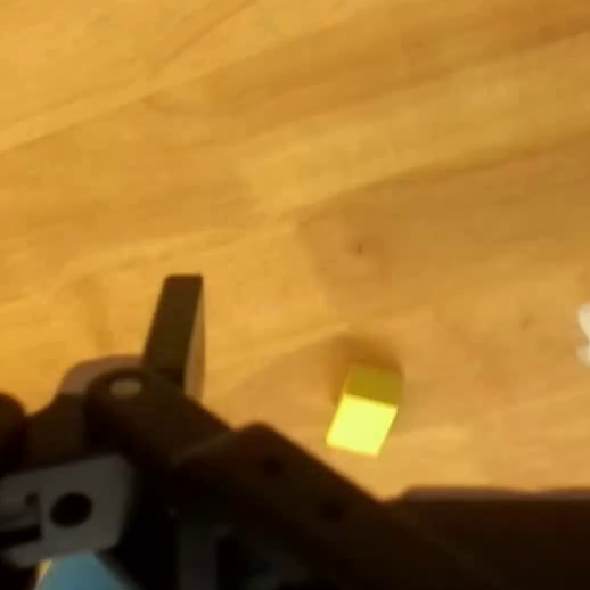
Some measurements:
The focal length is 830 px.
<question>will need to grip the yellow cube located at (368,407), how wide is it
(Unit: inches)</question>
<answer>From the image, the width of the yellow cube located at (368,407) is estimated at 1.1 inches.</answer>
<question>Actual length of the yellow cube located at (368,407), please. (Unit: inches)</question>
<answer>Measured along its longest side, the yellow cube located at (368,407) is about 1.7 inches.</answer>
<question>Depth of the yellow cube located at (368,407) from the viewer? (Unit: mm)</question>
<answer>From where the picture was taken, the yellow cube located at (368,407) is about 418 millimetres away.</answer>
